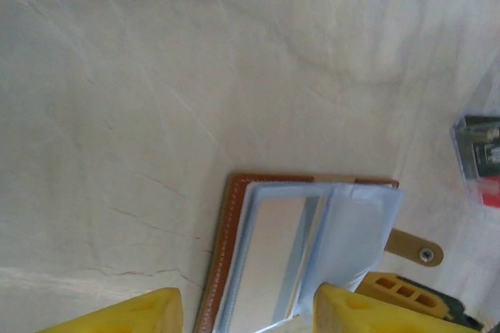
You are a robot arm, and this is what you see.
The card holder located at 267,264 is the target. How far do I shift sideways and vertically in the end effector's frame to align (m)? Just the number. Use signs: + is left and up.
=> [-0.011, -0.053]
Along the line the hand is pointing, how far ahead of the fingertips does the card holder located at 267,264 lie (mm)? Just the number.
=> 80
